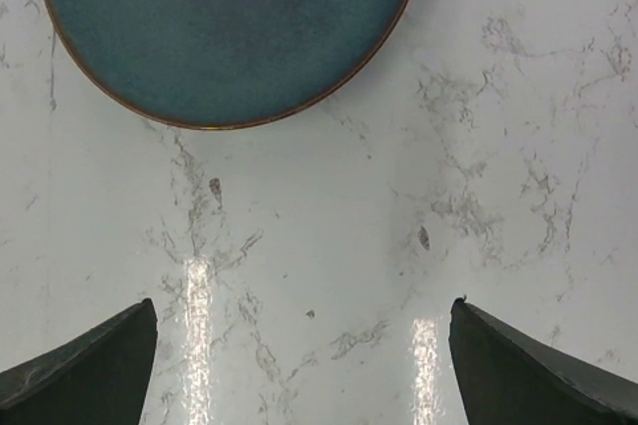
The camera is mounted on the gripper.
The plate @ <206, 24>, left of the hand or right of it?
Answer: left
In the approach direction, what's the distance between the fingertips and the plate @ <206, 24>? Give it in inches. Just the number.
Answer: 8.2
